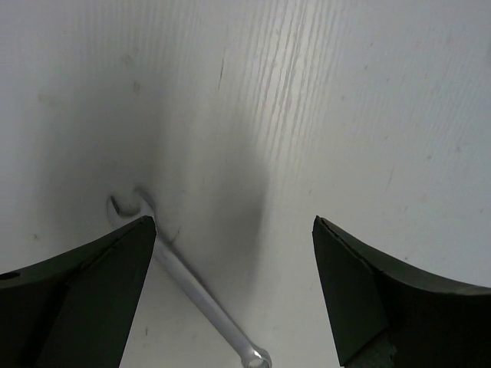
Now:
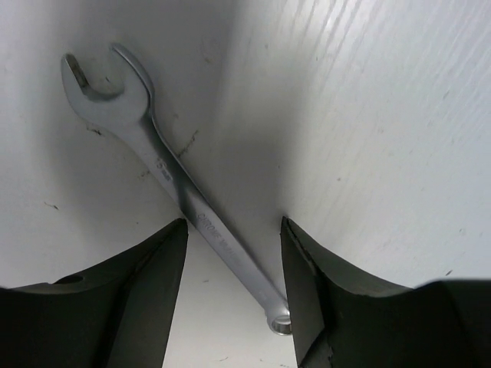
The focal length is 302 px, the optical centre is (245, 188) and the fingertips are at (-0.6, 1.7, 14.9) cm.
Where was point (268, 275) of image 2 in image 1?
[239, 327]
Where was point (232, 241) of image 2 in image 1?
[209, 299]
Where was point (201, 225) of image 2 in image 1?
[187, 288]
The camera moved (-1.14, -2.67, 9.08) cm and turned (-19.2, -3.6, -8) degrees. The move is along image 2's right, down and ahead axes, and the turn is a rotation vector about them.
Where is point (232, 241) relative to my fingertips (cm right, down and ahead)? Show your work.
In image 1: (209, 299)
Lens distortion: small
With the camera's turn undone = (209, 299) rotated by (19.2, 3.6, 8) degrees = (223, 189)
Parallax in y = 189 - 241 = -52 px
Pixels from centre = 189 - 188 = 1 px
Depth = (focal length × move down - pixels from centre × move ahead) / parallax = (302 × (-2.67) - 1 × 9.08) / (-52) = (-806.34 - 9.08) / (-52) = -815.42 / (-52) = 15.7 cm
Right of the camera = (x - centre x) × depth / focal length = (232 - 245) × 15.7 / 302 = -0.7 cm
Down from the camera = (y - centre y) × depth / focal length = (241 - 188) × 15.7 / 302 = 2.8 cm
From the fingertips = (right, down, depth) - fingertips = (-0.7, 2.8, 15.7) - (-0.6, 1.7, 14.9) = (-0.1, 1.1, 0.8) cm
Would closing now pinch that exact spot? maybe
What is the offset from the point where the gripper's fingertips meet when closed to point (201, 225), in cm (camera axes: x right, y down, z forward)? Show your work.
In image 1: (187, 288)
Lens distortion: small
With the camera's turn undone = (187, 288) rotated by (19.2, 3.6, 8) degrees = (203, 176)
Parallax in y = 176 - 225 = -49 px
Pixels from centre = 176 - 188 = -12 px
Depth = (focal length × move down - pixels from centre × move ahead) / parallax = (302 × (-2.67) - (-12) × 9.08) / (-49) = (-806.34 - (-108.96)) / (-49) = -697.38 / (-49) = 14.2 cm
Right of the camera = (x - centre x) × depth / focal length = (201 - 245) × 14.2 / 302 = -2.1 cm
Down from the camera = (y - centre y) × depth / focal length = (225 - 188) × 14.2 / 302 = 1.7 cm
From the fingertips = (right, down, depth) - fingertips = (-2.1, 1.7, 14.2) - (-0.6, 1.7, 14.9) = (-1.5, 0.0, -0.7) cm
Would closing now pinch that exact spot? yes
